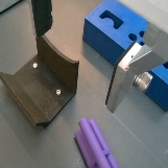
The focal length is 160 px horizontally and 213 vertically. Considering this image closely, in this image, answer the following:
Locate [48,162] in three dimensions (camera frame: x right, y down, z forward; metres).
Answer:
(-0.061, 0.102, 0.273)

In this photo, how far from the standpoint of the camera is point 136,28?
15.03 inches

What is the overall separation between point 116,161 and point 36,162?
138mm

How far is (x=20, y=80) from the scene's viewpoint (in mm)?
335

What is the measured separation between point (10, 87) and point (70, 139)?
13.3cm

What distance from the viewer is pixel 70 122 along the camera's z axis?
0.312 m

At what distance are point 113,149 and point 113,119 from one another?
4.7 centimetres

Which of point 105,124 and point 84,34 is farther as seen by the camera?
point 84,34

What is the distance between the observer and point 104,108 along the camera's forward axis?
33.5 centimetres

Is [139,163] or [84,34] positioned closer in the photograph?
[139,163]

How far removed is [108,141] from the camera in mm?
304

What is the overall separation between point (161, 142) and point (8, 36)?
1.272 feet

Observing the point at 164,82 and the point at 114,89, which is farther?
the point at 164,82

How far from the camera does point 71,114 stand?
12.64 inches

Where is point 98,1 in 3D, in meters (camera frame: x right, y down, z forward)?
(0.043, -0.187, 0.506)

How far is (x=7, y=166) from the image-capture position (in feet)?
0.858

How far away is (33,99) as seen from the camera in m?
0.319
